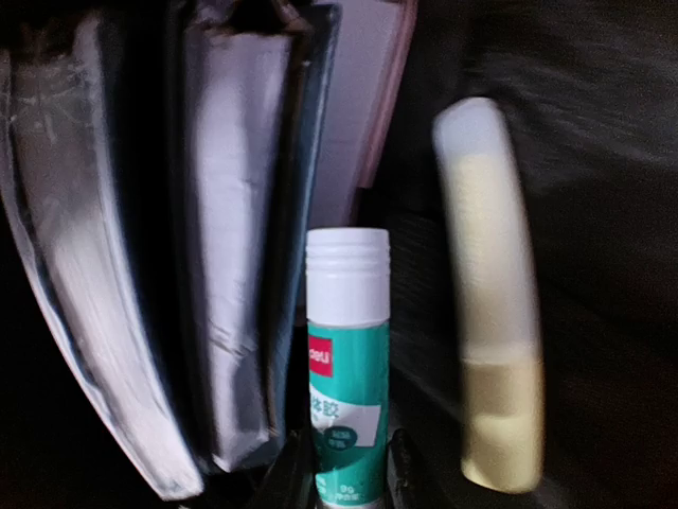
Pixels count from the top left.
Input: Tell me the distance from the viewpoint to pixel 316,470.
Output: 79 mm
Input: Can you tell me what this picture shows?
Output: A gripper's dark fingertips are at a teal and white glue stick, with some book-like items on the left and a blurry, pale cream and yellowish object on the right.
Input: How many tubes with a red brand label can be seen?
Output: There is one tube with a red brand label.
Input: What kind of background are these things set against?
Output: They are set against a dark, nearly black background that looks slightly wrinkled on the right.
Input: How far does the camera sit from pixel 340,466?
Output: 75 mm
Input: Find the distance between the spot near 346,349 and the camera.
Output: 75 mm
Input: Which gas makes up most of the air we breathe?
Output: Nitrogen.
